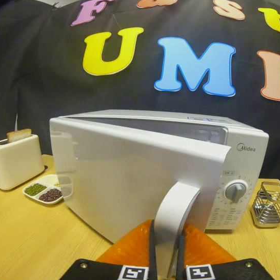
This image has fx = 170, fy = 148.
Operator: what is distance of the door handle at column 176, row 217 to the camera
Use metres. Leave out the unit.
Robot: 0.100
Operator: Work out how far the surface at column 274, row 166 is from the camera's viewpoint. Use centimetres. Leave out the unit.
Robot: 54.3
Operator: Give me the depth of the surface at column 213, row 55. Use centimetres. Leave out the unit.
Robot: 56.5
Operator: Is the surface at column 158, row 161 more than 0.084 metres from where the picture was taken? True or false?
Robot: True
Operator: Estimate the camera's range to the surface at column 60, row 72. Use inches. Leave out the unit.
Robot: 28.7
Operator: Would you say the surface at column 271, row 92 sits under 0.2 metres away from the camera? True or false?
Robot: False
